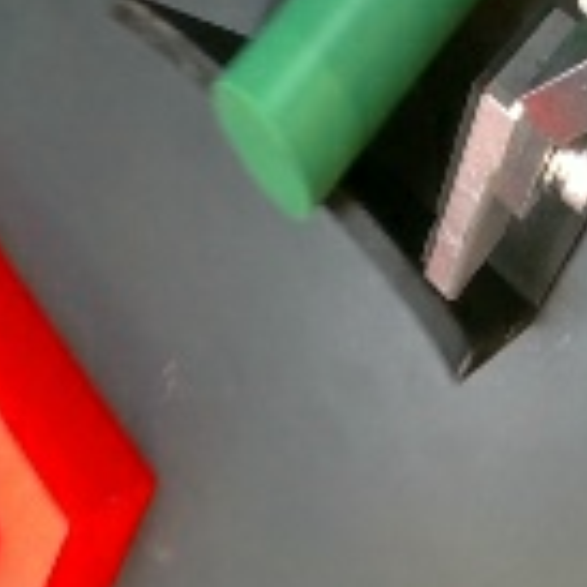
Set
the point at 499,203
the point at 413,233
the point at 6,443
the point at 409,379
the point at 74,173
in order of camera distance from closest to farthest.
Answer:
the point at 499,203 < the point at 413,233 < the point at 409,379 < the point at 6,443 < the point at 74,173

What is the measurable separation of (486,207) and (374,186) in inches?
2.89

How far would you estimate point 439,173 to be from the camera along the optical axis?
0.208 m

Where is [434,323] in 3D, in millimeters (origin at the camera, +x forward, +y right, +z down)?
(150, 31, 5)

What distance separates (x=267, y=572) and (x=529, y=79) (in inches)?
7.48

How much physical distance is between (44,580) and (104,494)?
0.100ft

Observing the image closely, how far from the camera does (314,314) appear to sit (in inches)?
9.51

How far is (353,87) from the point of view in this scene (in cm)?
14.9

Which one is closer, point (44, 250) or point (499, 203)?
point (499, 203)

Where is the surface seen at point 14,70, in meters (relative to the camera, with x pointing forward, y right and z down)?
(0.313, -0.135, -0.081)

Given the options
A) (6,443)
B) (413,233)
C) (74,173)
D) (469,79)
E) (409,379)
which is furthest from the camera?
(74,173)

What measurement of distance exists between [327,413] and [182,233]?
8.0 cm

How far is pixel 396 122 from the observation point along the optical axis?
215 mm

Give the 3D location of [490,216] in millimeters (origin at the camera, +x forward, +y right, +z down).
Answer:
(123, 35, -11)

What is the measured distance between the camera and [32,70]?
307 millimetres

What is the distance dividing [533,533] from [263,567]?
9.9 centimetres

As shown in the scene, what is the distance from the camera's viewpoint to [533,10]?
19.3 centimetres

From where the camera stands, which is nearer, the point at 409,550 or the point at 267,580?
the point at 409,550

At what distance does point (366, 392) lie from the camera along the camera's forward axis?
234 millimetres

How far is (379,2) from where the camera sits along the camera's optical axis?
0.150 metres

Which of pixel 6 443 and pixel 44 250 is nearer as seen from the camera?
pixel 6 443

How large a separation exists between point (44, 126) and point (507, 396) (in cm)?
22.0

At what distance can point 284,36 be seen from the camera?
14.8cm
